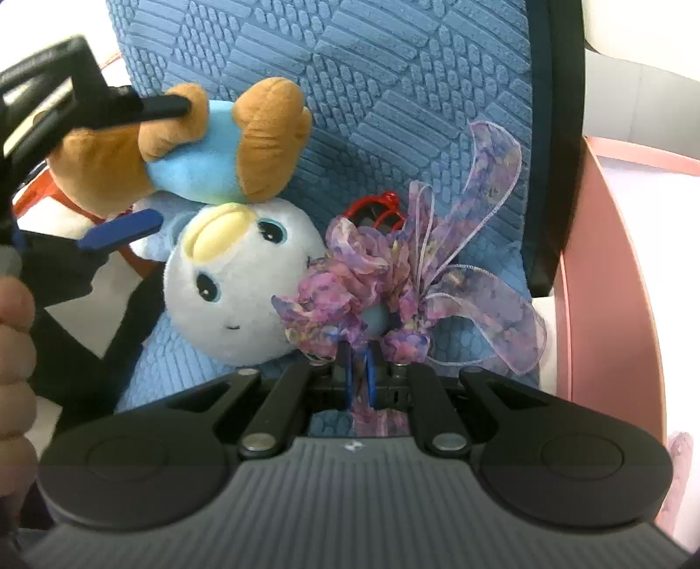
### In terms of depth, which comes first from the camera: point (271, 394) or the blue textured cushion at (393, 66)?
point (271, 394)

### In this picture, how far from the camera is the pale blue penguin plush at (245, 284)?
19.0 cm

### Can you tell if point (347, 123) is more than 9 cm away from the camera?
yes

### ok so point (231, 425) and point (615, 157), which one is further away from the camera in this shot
point (615, 157)

